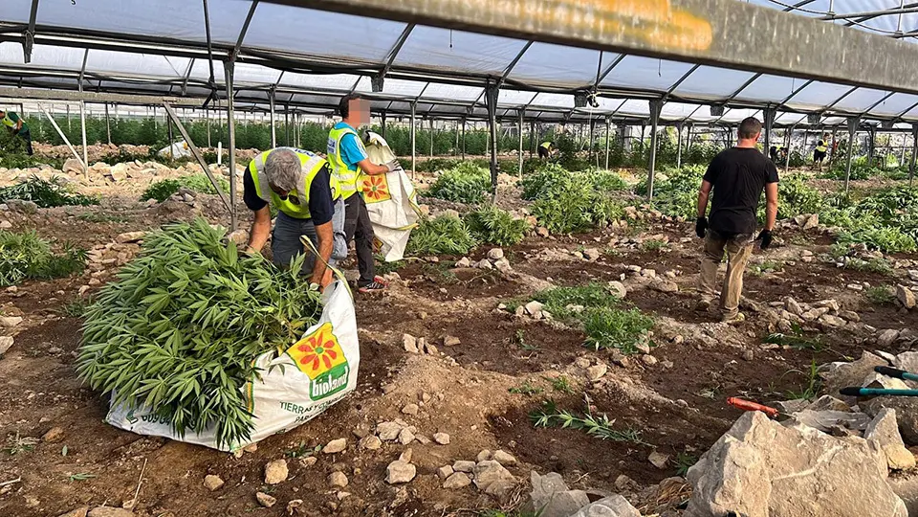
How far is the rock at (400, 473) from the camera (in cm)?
292.4
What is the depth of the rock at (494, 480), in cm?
286.5
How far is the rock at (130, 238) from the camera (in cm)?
750.0
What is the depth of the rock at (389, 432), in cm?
330.5
